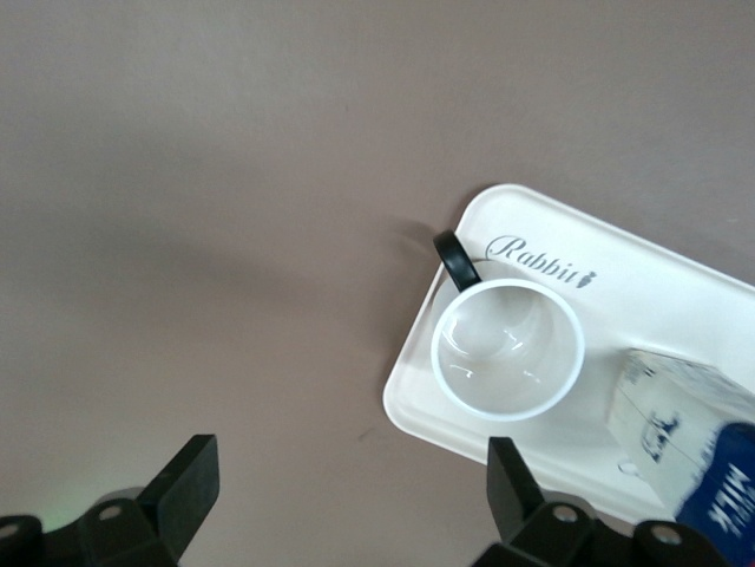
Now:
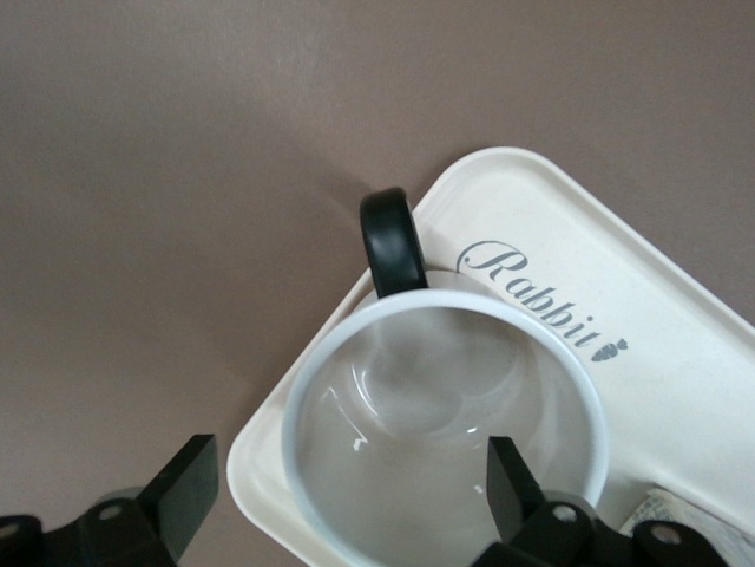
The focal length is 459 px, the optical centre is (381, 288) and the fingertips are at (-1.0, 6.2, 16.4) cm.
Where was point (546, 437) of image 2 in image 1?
[557, 338]
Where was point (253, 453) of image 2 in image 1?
[394, 393]
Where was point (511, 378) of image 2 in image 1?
[533, 311]
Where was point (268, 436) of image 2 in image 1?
[401, 382]
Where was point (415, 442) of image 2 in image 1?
[488, 360]
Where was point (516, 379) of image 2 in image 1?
[536, 310]
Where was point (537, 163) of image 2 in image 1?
[518, 189]
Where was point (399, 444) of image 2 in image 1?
[479, 363]
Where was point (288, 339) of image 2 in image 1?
[400, 323]
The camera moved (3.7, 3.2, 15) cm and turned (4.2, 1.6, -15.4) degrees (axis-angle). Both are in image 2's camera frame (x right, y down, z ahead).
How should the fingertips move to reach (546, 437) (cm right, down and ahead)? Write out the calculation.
Match in image 1: (557, 338)
Lens distortion: small
Corrected for the turn = (557, 338) rotated by (-4.2, -1.6, 15.4) degrees = (521, 415)
Parallax in x = 521 - 546 = -25 px
Pixels from centre = 521 - 381 = 140 px
Depth = (focal length * move right - pixels from centre * move ahead) / parallax = (459 * 3.7 - 140 * 15) / (-25) = (1698.3 - 2100) / (-25) = -401.7 / (-25) = 16.1 cm
Right of the camera = (x - centre x) * depth / focal length = (546 - 381) * 16.1 / 459 = 5.8 cm
Down from the camera = (y - centre y) * depth / focal length = (437 - 288) * 16.1 / 459 = 5.2 cm
Offset = (right, down, depth) - fingertips = (5.8, 5.2, 16.1) - (-1.0, 6.2, 16.4) = (6.8, -1.0, -0.3) cm
Between the fingers? no
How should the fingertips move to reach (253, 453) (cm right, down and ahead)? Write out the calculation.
Match in image 1: (394, 393)
Lens distortion: small
Corrected for the turn = (394, 393) rotated by (-4.2, -1.6, 15.4) degrees = (348, 427)
Parallax in x = 348 - 253 = 95 px
Pixels from centre = 348 - 381 = -33 px
Depth = (focal length * move right - pixels from centre * move ahead) / parallax = (459 * 3.7 - (-33) * 15) / 95 = (1698.3 - (-495)) / 95 = 2193.3 / 95 = 23.1 cm
Right of the camera = (x - centre x) * depth / focal length = (253 - 381) * 23.1 / 459 = -6.4 cm
Down from the camera = (y - centre y) * depth / focal length = (453 - 288) * 23.1 / 459 = 8.3 cm
Offset = (right, down, depth) - fingertips = (-6.4, 8.3, 23.1) - (-1.0, 6.2, 16.4) = (-5.4, 2.1, 6.7) cm
Between the fingers? no
